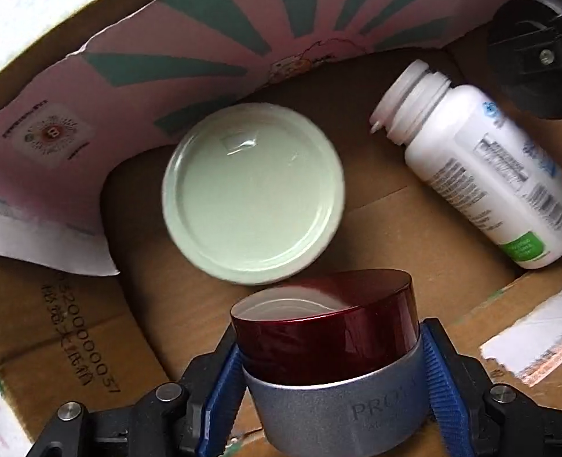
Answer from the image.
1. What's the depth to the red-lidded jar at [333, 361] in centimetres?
8.3cm
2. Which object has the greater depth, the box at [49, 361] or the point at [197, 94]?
the point at [197, 94]
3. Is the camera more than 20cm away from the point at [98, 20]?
no
